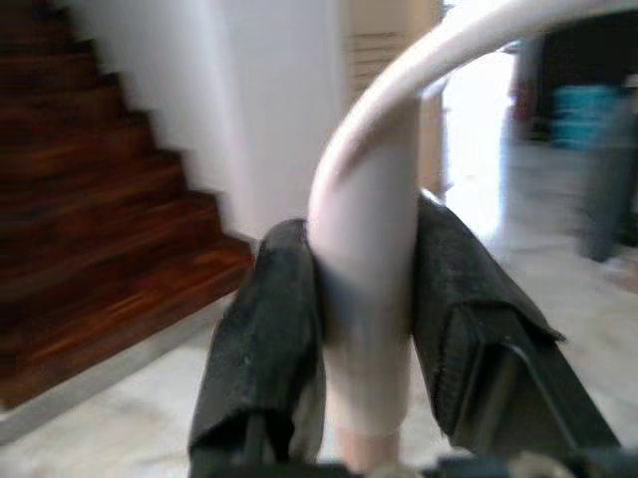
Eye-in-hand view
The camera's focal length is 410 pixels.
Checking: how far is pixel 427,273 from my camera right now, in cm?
6.9 centimeters

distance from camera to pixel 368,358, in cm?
8.4 centimeters

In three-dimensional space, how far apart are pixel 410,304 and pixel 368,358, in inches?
0.6 inches

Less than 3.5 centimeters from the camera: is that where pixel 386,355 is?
no

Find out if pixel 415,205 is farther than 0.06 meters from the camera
yes

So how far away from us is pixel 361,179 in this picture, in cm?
6.5 centimeters

